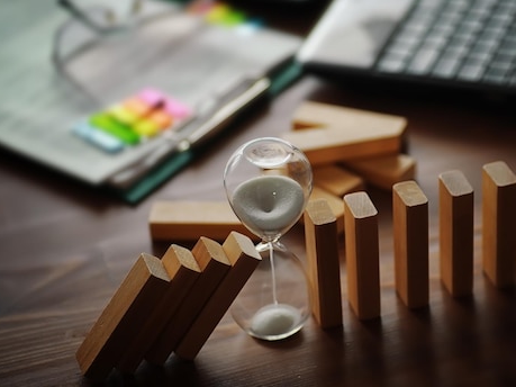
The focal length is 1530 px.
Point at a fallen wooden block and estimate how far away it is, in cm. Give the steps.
Pixel: (123, 317)
Edge pixels: (86, 375), (159, 259)
Apparent size = sqrt((159 - 86)^2 + (375 - 259)^2) = 137 px
Physical size ≈ 7.4 cm
Distance from the camera = focal length * physical size / apparent size = 1530 * 7.4 / 137 = 82.6 cm
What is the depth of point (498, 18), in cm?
107.2
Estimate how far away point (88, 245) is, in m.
0.950
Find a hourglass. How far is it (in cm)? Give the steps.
Pixel: (271, 216)
Edge pixels: (266, 137), (275, 338)
Apparent size = sqrt((275 - 266)^2 + (338 - 137)^2) = 201 px
Physical size ≈ 11.0 cm
Distance from the camera = focal length * physical size / apparent size = 1530 * 11.0 / 201 = 83.7 cm
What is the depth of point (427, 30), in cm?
107.2
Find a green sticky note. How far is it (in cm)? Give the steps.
Pixel: (115, 127)
Edge pixels: (91, 116), (138, 141)
Apparent size = sqrt((138 - 91)^2 + (141 - 116)^2) = 53 px
Physical size ≈ 3.6 cm
Distance from the camera = focal length * physical size / apparent size = 1530 * 3.6 / 53 = 103.9 cm
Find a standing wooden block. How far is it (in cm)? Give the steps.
Pixel: (410, 243)
Edge pixels: (408, 181), (414, 307)
Apparent size = sqrt((414 - 408)^2 + (307 - 181)^2) = 126 px
Physical size ≈ 7.2 cm
Distance from the camera = focal length * physical size / apparent size = 1530 * 7.2 / 126 = 87.4 cm
